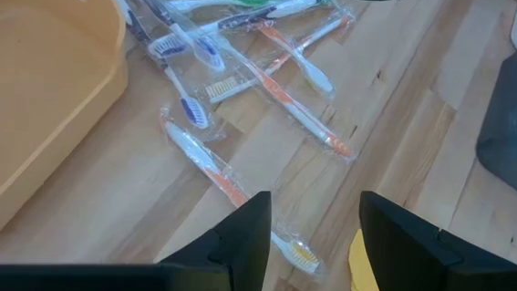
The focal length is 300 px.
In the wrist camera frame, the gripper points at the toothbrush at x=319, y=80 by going up.
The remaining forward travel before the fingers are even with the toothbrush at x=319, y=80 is 213 millimeters.
